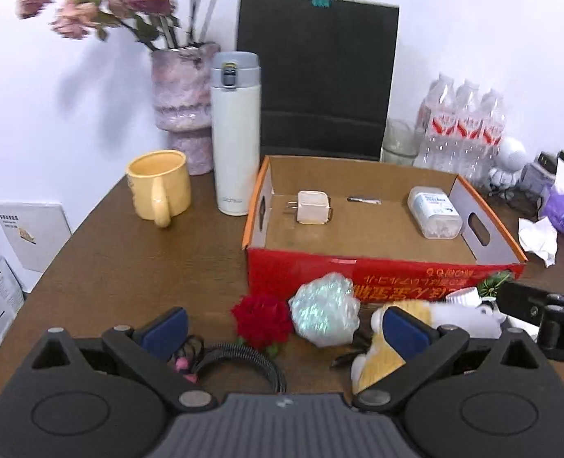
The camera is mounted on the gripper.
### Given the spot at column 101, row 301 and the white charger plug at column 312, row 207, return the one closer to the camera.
The spot at column 101, row 301.

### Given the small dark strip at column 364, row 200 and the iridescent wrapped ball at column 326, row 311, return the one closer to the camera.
The iridescent wrapped ball.

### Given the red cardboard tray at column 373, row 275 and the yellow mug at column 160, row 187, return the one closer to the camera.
The red cardboard tray.

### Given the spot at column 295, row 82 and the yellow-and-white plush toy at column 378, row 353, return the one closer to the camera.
The yellow-and-white plush toy at column 378, row 353.

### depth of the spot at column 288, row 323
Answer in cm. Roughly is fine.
28 cm.

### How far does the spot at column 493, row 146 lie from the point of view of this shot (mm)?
528 mm.

